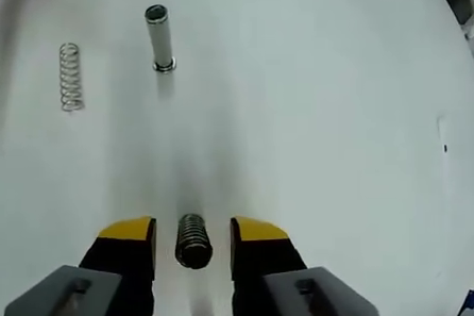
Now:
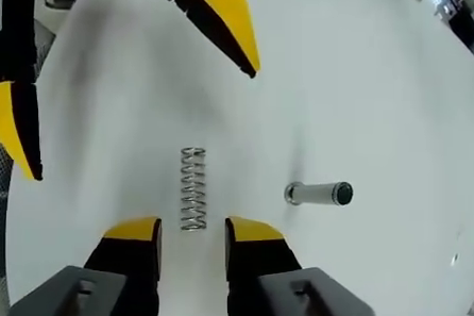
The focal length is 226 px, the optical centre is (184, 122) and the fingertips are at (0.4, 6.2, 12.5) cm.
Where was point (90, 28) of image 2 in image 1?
[14, 9]
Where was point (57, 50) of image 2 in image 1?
out of view
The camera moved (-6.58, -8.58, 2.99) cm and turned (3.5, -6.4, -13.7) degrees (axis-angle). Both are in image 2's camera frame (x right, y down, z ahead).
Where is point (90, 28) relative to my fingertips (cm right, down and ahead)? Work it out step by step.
Same point in image 1: (14, 9)
Lens distortion: too large to triangulate
Depth ≈ 18.1 cm
Right of the camera ≈ -8.5 cm
Down from the camera ≈ -8.6 cm
From the fingertips = (right, down, depth) - fingertips = (-8.5, -8.6, 18.1) - (0.4, 6.2, 12.5) = (-8.9, -14.8, 5.6) cm
Between the fingers? no
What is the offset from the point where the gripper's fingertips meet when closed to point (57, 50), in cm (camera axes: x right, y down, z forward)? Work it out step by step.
Same point in image 1: out of view, so can't triangulate
Depth ≈ 17.6 cm
Right of the camera ≈ -11.6 cm
Down from the camera ≈ -6.6 cm
From the fingertips = (right, down, depth) - fingertips = (-11.6, -6.6, 17.6) - (0.4, 6.2, 12.5) = (-12.0, -12.8, 5.1) cm
Between the fingers? no
